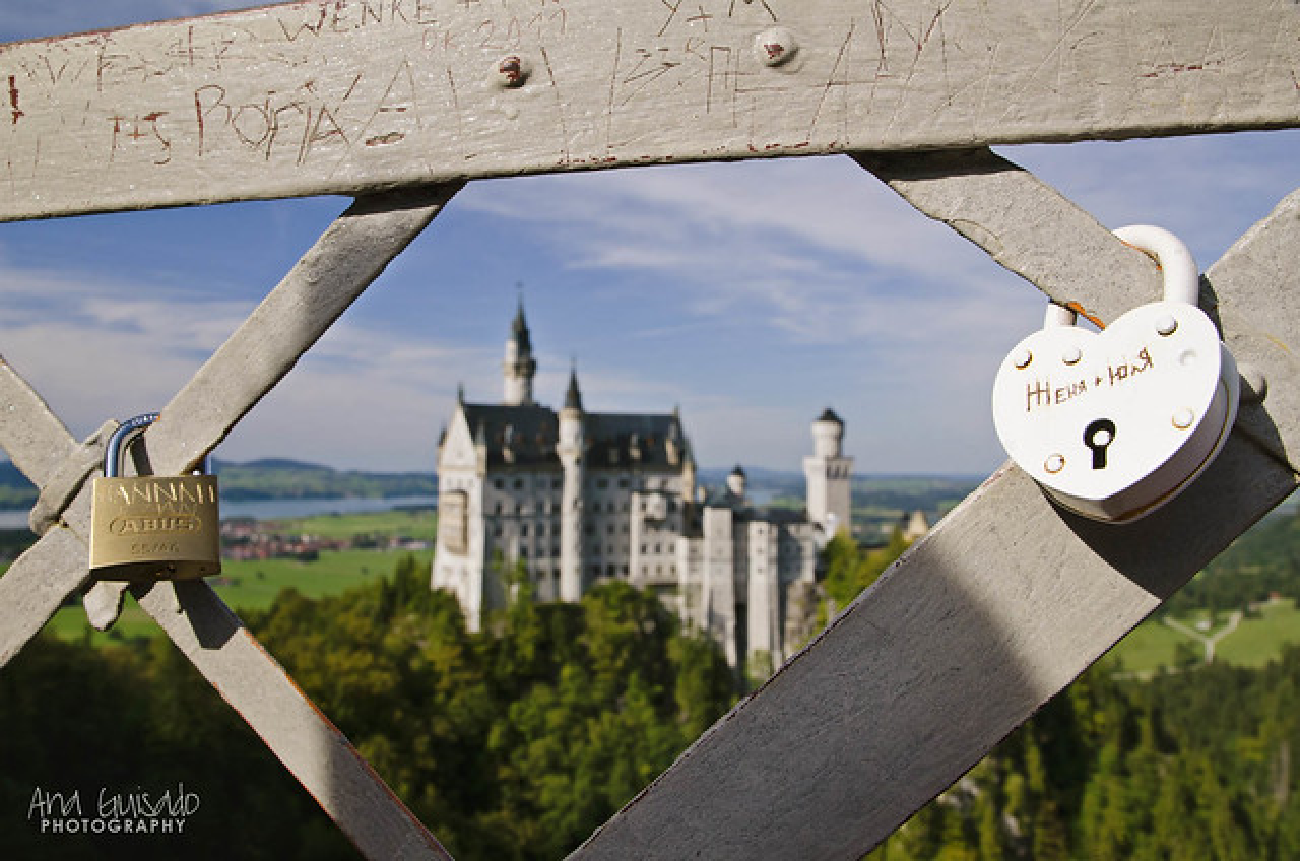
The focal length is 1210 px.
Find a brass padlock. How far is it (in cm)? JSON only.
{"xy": [153, 518], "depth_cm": 36.4}
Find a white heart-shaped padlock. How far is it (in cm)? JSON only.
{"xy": [1120, 396], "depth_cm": 35.2}
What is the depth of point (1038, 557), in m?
0.356
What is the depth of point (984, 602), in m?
0.356
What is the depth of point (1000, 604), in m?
0.356
